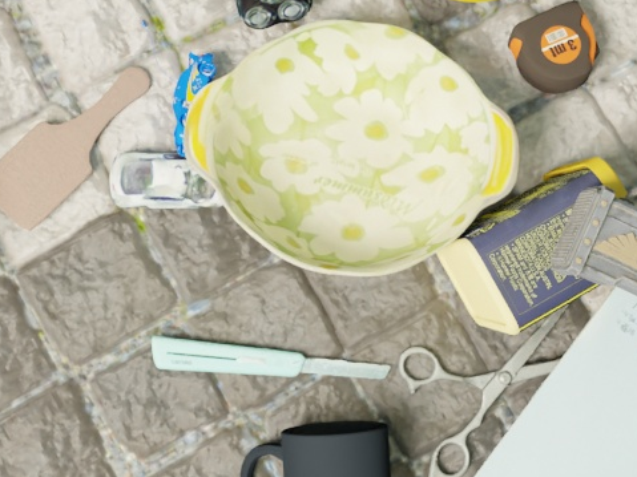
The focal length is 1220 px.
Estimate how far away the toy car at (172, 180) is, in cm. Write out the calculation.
Edges: (109, 190), (216, 190)
Real size across the line of sight ≈ 7.3 cm
Apparent size = 216 − 109 = 107 px
Depth = focal length × real size / apparent size = 1220 × 7.3 / 107 = 83.2 cm
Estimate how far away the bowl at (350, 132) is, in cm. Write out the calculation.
Edges: (250, 236), (462, 66)
Real size across the line of sight ≈ 18.2 cm
Apparent size = √((462 − 250)² + (236 − 66)²) = 272 px
Depth = focal length × real size / apparent size = 1220 × 18.2 / 272 = 81.6 cm
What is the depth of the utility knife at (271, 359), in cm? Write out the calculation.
Edges: (151, 350), (387, 376)
Real size across the line of sight ≈ 16.4 cm
Apparent size = √((387 − 151)² + (376 − 350)²) = 237 px
Depth = focal length × real size / apparent size = 1220 × 16.4 / 237 = 84.4 cm
